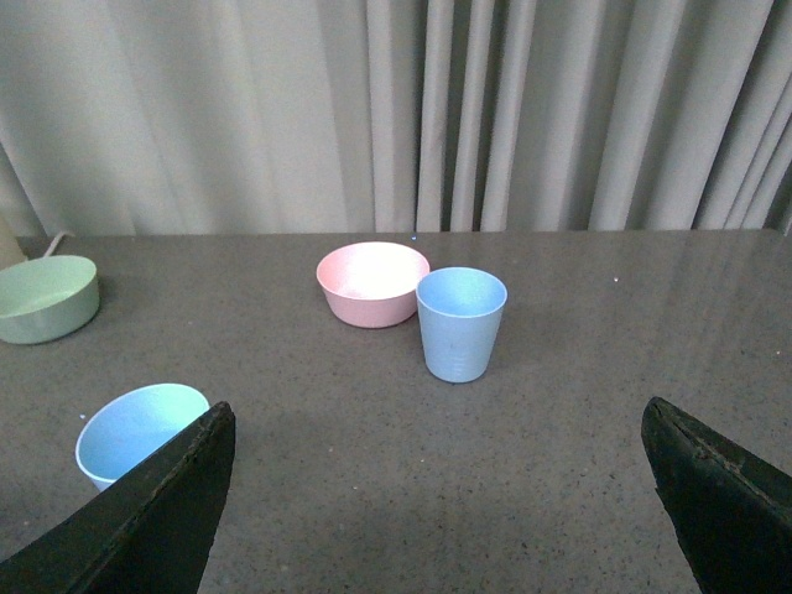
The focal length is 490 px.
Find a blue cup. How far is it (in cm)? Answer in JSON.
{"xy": [460, 300], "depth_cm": 46.0}
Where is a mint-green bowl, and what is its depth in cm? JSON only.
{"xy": [47, 293], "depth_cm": 57.5}
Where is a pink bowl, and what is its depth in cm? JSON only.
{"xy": [369, 279], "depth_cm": 58.1}
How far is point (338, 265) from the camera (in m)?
0.566
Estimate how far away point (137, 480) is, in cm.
7.5
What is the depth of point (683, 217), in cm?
68.7
